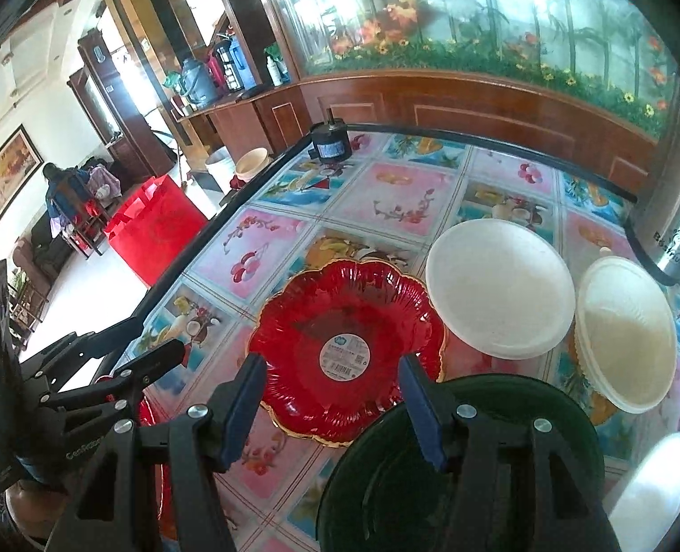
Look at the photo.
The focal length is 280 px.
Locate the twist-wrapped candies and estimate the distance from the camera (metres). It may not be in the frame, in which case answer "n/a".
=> n/a
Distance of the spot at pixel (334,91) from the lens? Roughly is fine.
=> 1.04 metres
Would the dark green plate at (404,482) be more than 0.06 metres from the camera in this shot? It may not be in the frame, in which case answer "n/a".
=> yep
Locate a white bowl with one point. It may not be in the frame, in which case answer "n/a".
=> (499,286)
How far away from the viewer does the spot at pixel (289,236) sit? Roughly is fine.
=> 0.33 metres
